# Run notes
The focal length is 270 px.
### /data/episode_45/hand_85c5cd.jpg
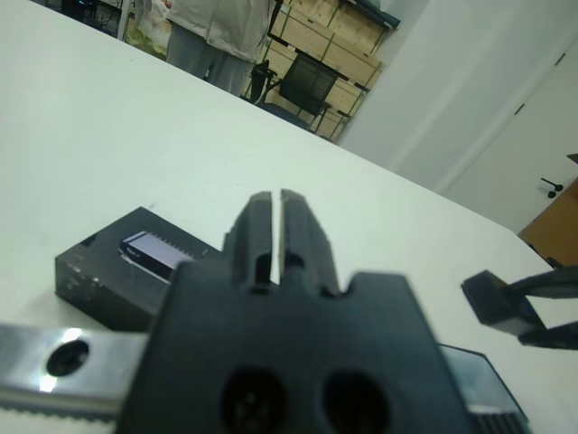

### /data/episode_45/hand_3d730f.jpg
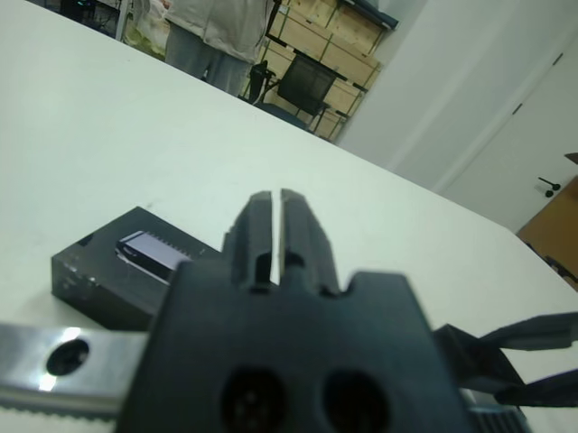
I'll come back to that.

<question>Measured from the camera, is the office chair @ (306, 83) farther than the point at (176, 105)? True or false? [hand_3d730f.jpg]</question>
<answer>True.</answer>
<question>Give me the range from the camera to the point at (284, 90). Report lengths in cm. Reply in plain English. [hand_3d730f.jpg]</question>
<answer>The depth is 181.1 cm.</answer>
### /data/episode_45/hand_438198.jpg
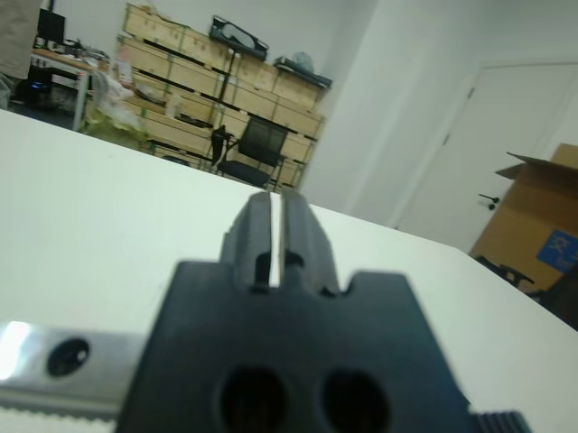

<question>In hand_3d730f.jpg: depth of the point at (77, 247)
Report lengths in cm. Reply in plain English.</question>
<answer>It's 11.1 cm away.</answer>
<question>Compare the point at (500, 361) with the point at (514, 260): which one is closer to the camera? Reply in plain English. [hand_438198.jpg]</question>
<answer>The point at (500, 361) is closer.</answer>
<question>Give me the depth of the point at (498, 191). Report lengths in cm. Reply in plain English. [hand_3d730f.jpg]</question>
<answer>Approximately 173.4 cm.</answer>
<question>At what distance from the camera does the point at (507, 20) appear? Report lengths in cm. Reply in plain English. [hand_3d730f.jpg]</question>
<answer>It's roughly 162.0 cm from the lens.</answer>
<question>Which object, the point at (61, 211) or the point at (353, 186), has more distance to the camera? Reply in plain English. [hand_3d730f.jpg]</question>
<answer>The farther one is the point at (353, 186).</answer>
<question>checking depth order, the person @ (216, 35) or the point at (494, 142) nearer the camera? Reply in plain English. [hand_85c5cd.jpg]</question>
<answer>The person @ (216, 35) is closest.</answer>
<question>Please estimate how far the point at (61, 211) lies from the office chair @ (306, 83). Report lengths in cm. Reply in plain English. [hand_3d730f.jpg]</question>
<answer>Around 189.2 cm.</answer>
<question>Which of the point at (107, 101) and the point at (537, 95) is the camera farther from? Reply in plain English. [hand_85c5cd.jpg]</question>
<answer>The point at (537, 95) is the more distant one.</answer>
